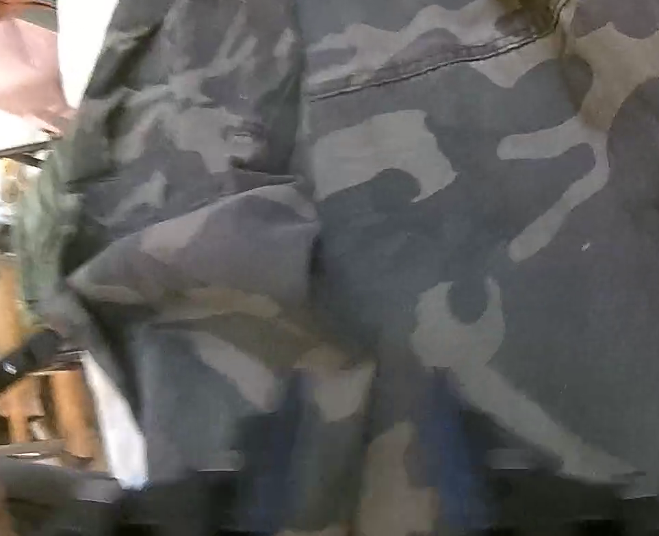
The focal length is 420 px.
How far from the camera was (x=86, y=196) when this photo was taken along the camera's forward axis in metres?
0.310

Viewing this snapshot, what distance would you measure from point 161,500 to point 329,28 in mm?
229

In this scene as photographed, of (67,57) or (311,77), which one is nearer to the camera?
(311,77)

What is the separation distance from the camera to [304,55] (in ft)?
0.716

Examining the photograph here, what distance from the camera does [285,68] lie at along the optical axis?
0.226 m

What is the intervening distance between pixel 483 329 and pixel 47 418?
6.218ft

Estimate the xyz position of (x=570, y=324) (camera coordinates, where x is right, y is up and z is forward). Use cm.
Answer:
(7.9, -1.9, 12.3)

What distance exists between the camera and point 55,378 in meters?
1.344

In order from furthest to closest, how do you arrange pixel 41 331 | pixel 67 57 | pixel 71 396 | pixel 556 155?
pixel 71 396 > pixel 67 57 > pixel 41 331 > pixel 556 155

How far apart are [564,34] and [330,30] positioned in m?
0.127

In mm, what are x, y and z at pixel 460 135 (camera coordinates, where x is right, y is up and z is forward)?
(54, 56, 166)

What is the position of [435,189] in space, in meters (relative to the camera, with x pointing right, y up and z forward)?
(0.044, 0.033, 0.170)

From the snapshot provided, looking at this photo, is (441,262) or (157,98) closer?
(441,262)

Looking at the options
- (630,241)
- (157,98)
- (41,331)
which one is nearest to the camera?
(630,241)

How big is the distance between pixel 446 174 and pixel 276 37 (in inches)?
5.72

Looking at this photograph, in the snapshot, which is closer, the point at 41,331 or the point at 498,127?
the point at 498,127

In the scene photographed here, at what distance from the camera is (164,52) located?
29.6cm

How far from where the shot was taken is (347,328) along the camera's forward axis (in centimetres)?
17.1

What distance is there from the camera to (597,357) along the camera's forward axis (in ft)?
0.367

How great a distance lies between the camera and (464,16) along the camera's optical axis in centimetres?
17.0

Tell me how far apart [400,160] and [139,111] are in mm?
232

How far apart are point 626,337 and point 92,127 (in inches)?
15.71

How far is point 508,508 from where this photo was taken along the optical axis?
0.060 metres
